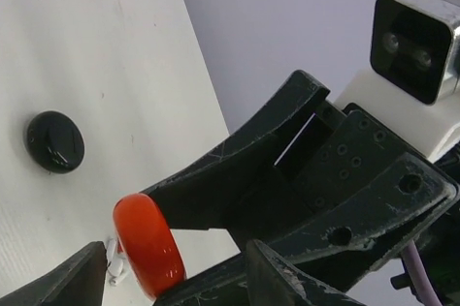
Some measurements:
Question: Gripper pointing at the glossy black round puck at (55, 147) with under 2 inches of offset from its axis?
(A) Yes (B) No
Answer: B

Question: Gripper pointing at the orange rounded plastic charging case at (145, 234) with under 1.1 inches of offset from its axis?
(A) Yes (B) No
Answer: A

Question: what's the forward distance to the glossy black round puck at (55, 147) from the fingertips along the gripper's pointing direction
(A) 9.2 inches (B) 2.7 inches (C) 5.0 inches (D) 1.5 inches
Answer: C

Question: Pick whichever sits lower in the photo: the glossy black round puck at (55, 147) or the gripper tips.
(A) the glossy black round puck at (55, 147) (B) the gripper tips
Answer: B

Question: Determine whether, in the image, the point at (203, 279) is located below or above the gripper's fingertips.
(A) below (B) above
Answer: A

